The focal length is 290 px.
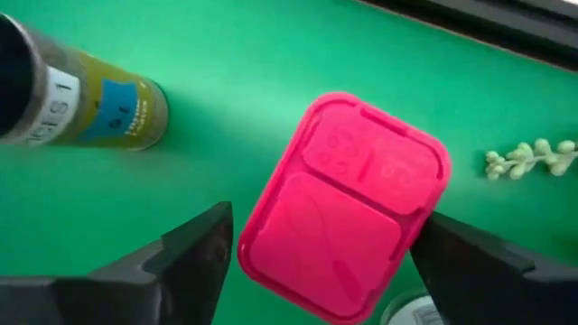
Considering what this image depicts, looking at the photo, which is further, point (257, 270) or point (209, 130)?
point (209, 130)

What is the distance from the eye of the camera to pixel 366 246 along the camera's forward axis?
0.294 ft

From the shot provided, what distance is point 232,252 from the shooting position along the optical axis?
18.0cm

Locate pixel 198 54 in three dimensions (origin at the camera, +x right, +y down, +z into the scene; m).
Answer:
(-0.057, -0.068, 0.181)

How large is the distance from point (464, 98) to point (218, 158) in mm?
149

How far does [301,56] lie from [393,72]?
0.055m

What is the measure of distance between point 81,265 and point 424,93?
24.1 cm

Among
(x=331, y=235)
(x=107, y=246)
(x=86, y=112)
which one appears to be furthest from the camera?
(x=107, y=246)

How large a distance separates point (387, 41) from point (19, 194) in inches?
10.11

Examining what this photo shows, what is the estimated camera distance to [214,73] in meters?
0.180

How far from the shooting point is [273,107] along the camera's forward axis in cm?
17.8

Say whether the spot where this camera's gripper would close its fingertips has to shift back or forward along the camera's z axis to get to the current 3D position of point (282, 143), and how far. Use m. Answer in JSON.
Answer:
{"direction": "forward", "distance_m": 0.068}

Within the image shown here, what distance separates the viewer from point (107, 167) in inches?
7.41

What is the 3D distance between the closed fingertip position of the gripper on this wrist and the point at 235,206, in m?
0.085

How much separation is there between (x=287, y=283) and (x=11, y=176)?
0.706ft

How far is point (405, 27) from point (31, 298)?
0.626 ft

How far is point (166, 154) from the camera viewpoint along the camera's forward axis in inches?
7.25

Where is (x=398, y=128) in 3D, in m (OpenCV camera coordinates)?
(0.033, -0.011, 0.089)

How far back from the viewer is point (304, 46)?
174 millimetres

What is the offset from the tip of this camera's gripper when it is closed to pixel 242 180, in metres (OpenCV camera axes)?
(-0.040, -0.009, 0.071)

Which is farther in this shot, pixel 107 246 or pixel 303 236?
pixel 107 246

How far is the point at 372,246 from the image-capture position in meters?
0.090

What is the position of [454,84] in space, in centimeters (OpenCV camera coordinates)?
(9.4, -4.6, 16.7)

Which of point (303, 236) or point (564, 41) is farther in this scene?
point (564, 41)

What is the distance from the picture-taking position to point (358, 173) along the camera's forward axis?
0.292 feet

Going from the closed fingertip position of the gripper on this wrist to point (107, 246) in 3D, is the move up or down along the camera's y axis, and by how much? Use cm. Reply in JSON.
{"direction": "down", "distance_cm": 3.5}

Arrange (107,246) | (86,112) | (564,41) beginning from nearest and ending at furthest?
(86,112) < (564,41) < (107,246)
